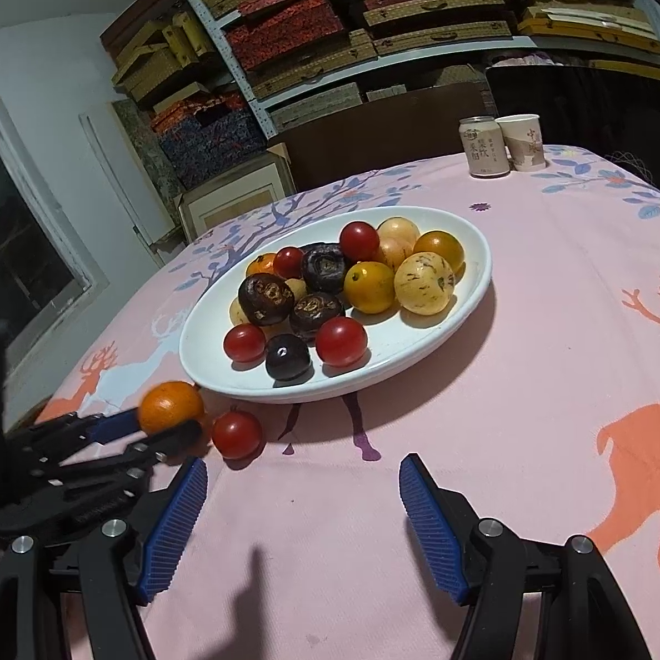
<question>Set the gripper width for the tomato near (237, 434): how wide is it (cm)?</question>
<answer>3 cm.</answer>
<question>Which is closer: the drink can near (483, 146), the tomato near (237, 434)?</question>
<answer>The tomato.</answer>
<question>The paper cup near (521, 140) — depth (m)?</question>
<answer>0.33 m.</answer>
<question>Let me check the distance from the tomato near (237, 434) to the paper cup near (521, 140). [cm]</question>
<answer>52 cm.</answer>
